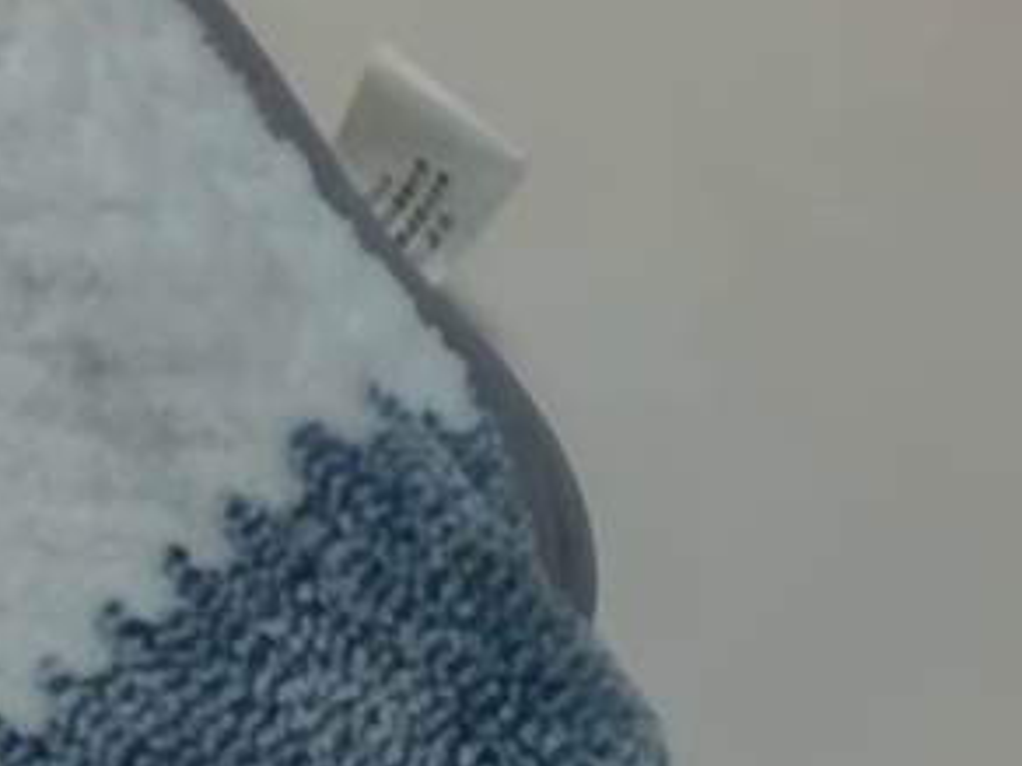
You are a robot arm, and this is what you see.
Estimate the white label's real width, not how big it looks in the image. Measure in cm. Roughly is fine. Just the number. Answer: 2
